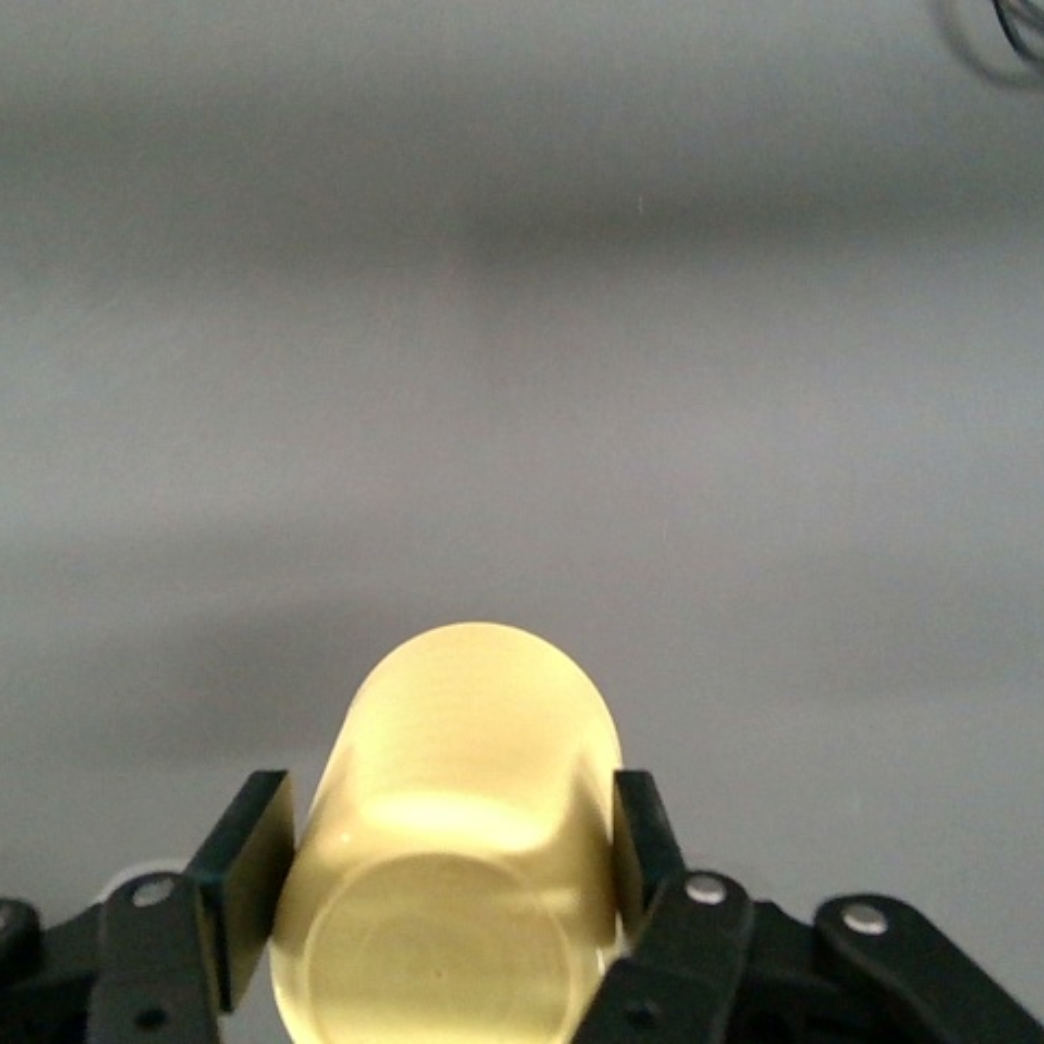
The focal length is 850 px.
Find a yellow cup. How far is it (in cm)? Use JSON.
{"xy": [446, 912], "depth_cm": 12.2}
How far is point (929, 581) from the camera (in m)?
0.460
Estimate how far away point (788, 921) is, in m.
0.113
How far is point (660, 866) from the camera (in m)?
0.122
